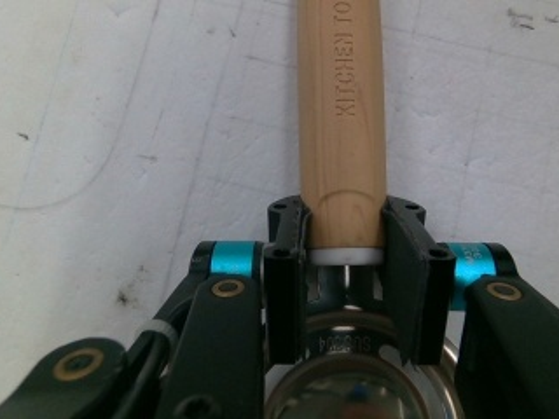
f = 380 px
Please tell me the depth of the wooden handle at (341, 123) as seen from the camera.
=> Approximately 84 mm.
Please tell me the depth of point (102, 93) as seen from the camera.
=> Approximately 120 mm.
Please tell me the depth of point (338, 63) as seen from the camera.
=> Approximately 86 mm.
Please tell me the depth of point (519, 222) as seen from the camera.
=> Approximately 107 mm.
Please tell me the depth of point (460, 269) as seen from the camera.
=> Approximately 70 mm.
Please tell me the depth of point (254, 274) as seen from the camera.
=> Approximately 75 mm.
